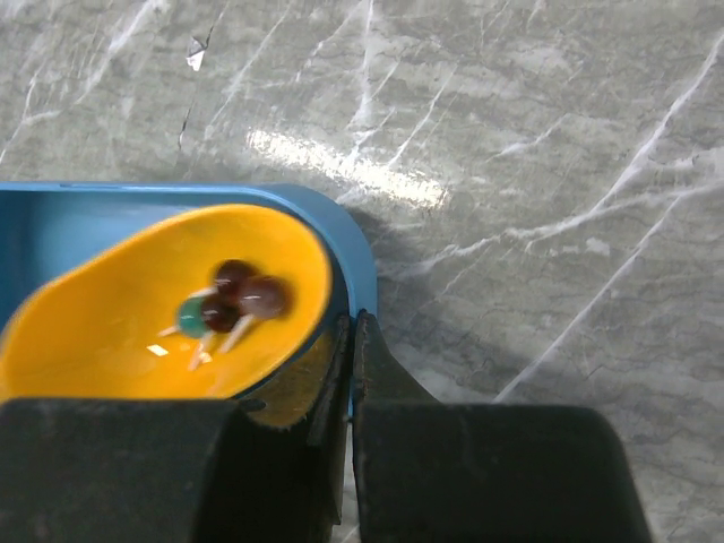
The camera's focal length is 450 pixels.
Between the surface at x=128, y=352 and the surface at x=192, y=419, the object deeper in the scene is the surface at x=128, y=352.
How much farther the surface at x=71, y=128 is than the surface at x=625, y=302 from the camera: 0.078 meters.
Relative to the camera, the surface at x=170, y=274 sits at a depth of 0.182 meters.
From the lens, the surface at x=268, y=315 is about 0.172 meters away.
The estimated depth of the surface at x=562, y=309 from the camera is 0.172 meters.
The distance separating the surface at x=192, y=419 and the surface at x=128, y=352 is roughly 0.172 meters.
